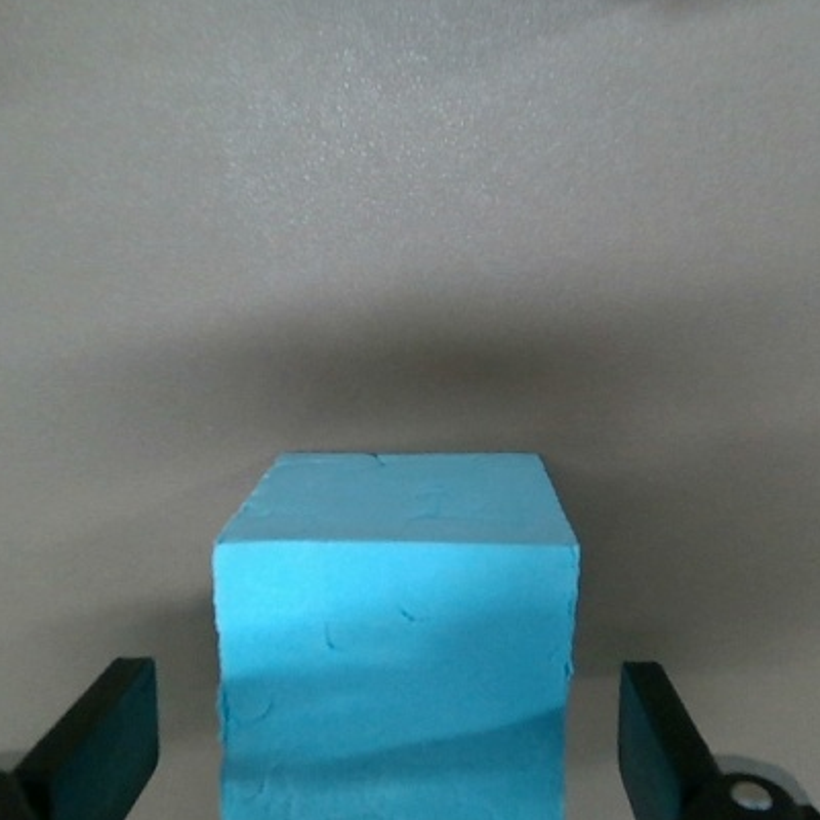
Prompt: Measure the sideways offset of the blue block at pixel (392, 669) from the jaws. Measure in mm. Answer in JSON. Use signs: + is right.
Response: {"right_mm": 2}

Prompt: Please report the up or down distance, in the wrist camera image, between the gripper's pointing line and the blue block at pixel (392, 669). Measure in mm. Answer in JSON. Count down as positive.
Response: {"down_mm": -17}

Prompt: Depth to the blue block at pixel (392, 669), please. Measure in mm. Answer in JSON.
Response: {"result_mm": 132}

